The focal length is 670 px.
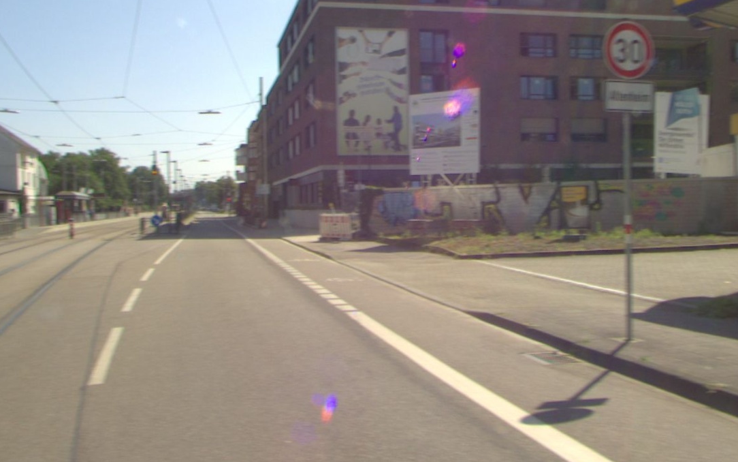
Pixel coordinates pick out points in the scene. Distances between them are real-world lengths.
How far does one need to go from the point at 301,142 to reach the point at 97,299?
43050 mm

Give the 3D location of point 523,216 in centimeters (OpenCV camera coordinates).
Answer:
(575, -53, 2458)

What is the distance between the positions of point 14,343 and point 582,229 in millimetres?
15562

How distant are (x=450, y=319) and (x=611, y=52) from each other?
13.9 ft

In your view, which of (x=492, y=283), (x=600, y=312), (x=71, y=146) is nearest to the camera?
(x=600, y=312)

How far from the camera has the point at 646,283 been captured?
12363 mm

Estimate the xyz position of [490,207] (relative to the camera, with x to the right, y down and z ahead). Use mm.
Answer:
(4660, -860, 25400)

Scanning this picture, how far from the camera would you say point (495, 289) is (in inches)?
490

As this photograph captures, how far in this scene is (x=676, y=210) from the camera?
69.9ft

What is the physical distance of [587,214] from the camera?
1944cm

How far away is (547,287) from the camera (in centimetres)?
1273

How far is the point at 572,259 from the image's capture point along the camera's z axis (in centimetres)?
1643

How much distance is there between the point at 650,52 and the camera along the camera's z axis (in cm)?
713

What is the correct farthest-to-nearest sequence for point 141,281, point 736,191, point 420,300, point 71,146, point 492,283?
point 71,146, point 736,191, point 141,281, point 492,283, point 420,300

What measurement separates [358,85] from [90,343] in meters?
38.9

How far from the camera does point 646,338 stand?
7.50 metres

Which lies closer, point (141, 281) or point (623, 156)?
point (141, 281)

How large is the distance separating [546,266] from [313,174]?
34.3 metres

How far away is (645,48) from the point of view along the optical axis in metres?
7.14

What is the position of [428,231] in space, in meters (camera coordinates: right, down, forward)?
(2.30, 0.00, 25.48)

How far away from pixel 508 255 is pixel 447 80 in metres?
30.9

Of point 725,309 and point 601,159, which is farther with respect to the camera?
point 601,159

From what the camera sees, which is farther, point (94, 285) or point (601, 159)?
point (601, 159)
